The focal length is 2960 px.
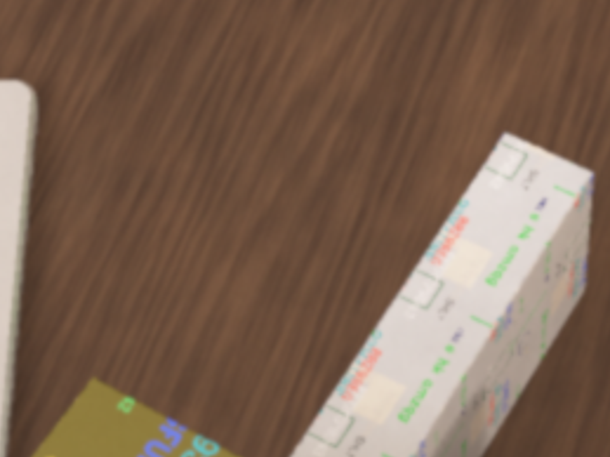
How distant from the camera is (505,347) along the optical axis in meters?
1.104

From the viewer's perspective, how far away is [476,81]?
4.072ft

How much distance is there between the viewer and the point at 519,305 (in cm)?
109.6

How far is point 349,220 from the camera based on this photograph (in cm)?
120.7
